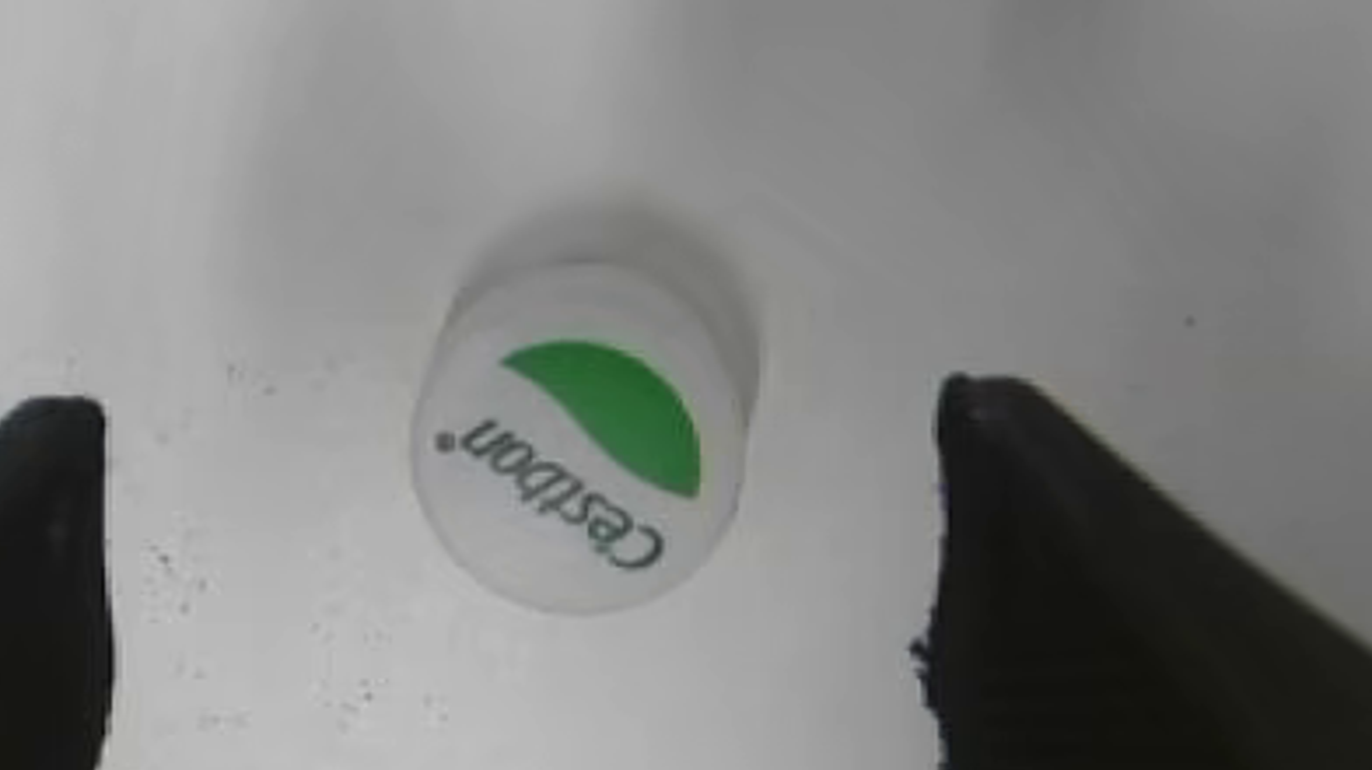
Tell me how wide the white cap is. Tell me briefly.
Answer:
2.9 centimeters or so.
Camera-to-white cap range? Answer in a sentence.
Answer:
That's 15.0 centimeters.
